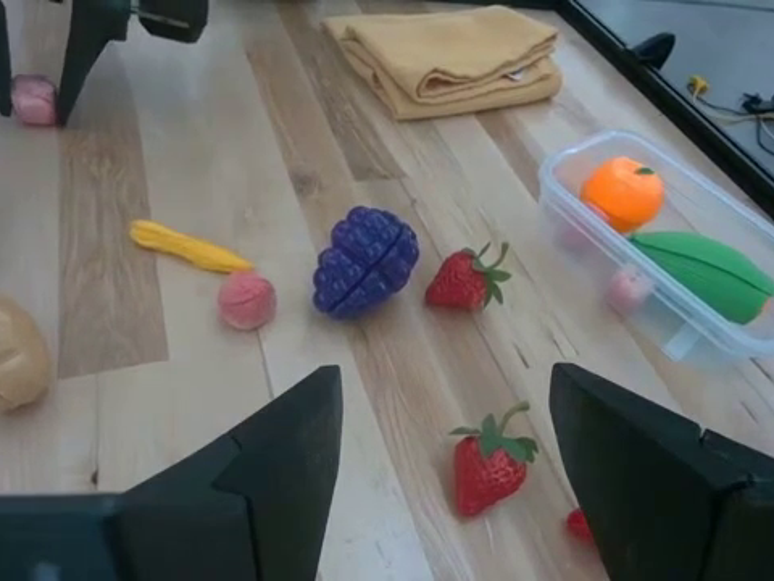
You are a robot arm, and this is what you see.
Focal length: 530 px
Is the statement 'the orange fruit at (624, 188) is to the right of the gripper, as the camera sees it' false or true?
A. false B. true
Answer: B
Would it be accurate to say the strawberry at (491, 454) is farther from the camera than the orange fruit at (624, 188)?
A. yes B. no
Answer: B
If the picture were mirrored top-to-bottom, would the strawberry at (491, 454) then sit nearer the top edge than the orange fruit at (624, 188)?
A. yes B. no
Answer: A
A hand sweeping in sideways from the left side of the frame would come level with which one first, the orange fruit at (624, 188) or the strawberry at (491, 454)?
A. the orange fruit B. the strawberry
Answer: B
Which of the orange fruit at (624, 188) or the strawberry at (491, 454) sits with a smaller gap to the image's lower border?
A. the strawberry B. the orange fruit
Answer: A
